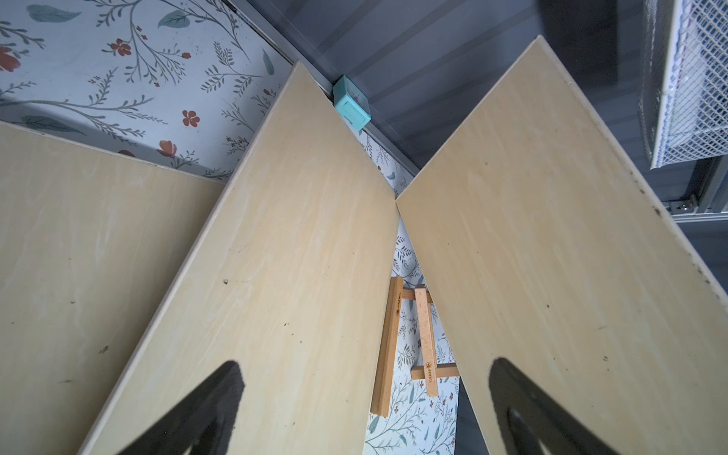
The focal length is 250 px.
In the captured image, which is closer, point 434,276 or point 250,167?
point 250,167

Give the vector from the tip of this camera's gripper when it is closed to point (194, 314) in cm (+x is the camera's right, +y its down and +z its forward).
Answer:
(-12.6, 1.0, 9.4)

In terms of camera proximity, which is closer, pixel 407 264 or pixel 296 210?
pixel 296 210

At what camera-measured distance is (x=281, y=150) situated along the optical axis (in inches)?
10.79

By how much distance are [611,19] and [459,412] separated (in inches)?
31.26

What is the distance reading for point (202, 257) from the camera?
0.199m

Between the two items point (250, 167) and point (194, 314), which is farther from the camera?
point (250, 167)

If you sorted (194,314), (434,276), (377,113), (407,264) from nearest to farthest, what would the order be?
(194,314), (434,276), (377,113), (407,264)

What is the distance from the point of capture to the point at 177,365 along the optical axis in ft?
0.580

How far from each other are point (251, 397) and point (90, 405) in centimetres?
10.9

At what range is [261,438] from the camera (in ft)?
0.734

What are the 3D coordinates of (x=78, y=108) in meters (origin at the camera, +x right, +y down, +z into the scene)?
(-0.240, -0.093, 0.214)

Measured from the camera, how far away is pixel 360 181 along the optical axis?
39.8cm

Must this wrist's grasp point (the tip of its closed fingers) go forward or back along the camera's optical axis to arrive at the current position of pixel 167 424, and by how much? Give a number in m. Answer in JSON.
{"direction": "back", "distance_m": 0.030}

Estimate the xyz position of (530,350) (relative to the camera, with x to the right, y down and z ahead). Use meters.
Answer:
(0.203, 0.140, 0.310)

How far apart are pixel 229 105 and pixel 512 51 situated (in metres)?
0.362

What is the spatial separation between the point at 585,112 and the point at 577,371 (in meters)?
0.247

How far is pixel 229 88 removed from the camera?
0.301m

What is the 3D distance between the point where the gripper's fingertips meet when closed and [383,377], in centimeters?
34.1

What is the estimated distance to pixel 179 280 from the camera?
18.4cm

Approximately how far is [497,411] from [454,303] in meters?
0.333

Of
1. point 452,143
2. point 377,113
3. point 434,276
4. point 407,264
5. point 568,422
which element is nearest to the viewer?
point 568,422

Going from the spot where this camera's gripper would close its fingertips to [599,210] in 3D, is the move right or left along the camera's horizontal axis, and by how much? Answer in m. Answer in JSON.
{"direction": "right", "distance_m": 0.227}

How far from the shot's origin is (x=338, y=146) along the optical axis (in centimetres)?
36.3

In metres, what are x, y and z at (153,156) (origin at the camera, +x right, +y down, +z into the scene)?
(-0.204, -0.064, 0.247)

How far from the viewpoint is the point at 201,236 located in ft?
0.661

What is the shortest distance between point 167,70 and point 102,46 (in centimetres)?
4.6
